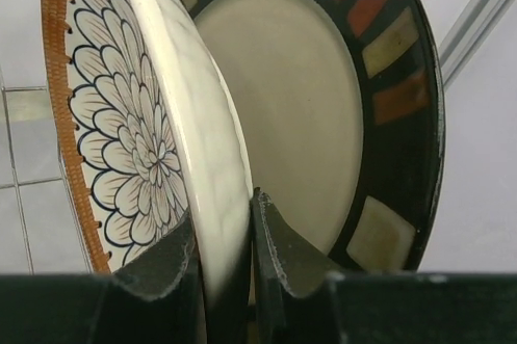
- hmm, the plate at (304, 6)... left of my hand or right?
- Right
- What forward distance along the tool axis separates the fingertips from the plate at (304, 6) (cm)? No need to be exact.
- Around 7 centimetres
